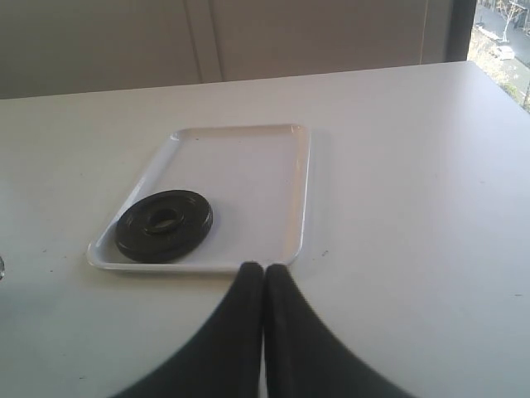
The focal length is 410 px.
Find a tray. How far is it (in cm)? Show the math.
Pixel: (249, 170)
Edge pixels: (126, 198), (305, 198)
Size in the image = 305 - 126 = 179 px
Real size ≈ 19.8 cm
Distance = focal length * real size / size in the image = 410 * 19.8 / 179 = 45.4 cm
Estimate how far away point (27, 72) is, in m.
0.81
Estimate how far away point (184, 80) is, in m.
0.81
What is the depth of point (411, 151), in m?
0.46
